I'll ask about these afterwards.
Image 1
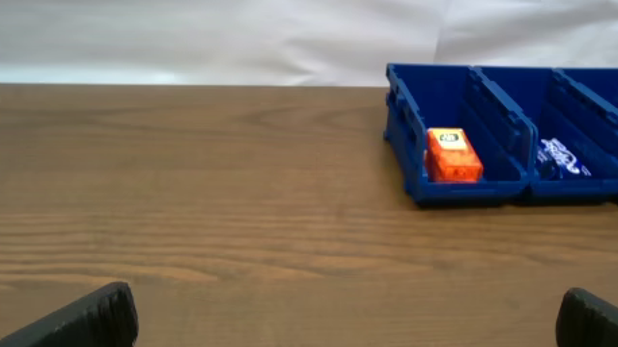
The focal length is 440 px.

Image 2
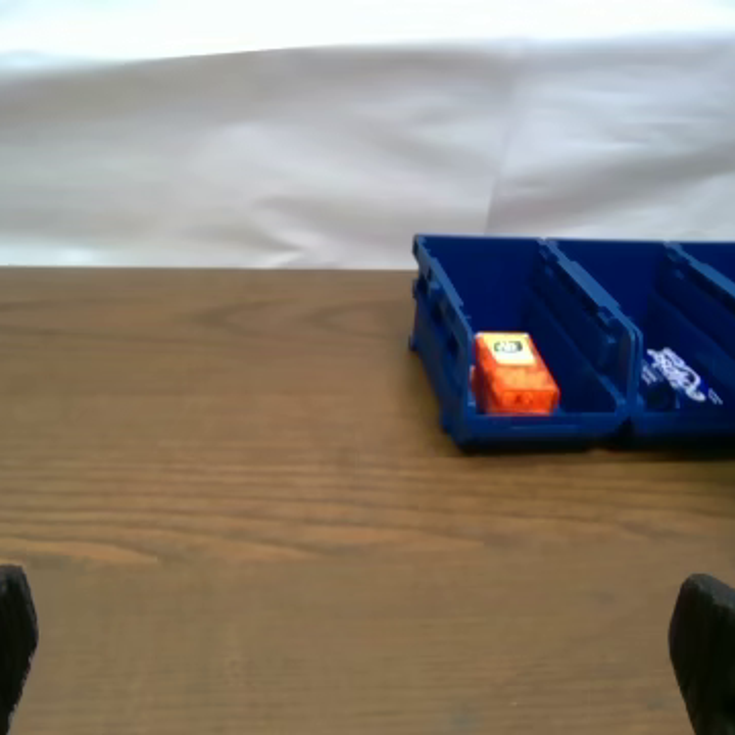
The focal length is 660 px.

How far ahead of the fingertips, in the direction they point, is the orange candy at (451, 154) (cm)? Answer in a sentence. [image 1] Only counting the approach direction, the orange candy at (451, 154) is forward of the fingertip plane by 29.0 cm.
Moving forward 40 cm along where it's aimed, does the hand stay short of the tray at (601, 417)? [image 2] No.
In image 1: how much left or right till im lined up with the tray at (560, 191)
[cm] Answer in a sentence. The left-right offset of the tray at (560, 191) with respect to the end effector is 18.5 cm to the right.
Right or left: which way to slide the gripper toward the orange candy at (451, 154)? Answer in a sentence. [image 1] The orange candy at (451, 154) is positioned to the gripper's right.
